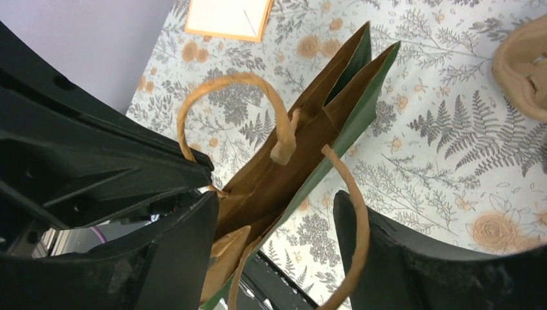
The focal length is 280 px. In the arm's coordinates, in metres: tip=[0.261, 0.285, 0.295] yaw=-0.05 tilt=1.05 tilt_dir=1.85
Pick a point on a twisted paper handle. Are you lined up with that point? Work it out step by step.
Twisted paper handle: at (361, 250)
Spot straight below the gripper: (376, 184)
Error right in the image ≈ 0.053 m, ignoring height (the point only appears left of the landing spot because of the viewpoint)
Error up in the image ≈ -0.018 m
Image right, in the arm's axes = (cos(yaw), sin(yaw)) = (cos(-0.05), sin(-0.05)) = (0.999, -0.050)
Image up, in the arm's axes = (-sin(yaw), cos(yaw)) = (0.050, 0.999)
Move = error right × image right + error up × image up = 0.053 × (0.999, -0.050) + (-0.018) × (0.050, 0.999) = (0.052, -0.021) m
Target = tip + move = (0.261, 0.285) + (0.052, -0.021) = (0.313, 0.264) m
Length of the move = √(0.052² + (-0.021)²) = 0.056 m
Lined up (within 0.02 m)? 0.056 ≥ 0.02, so no
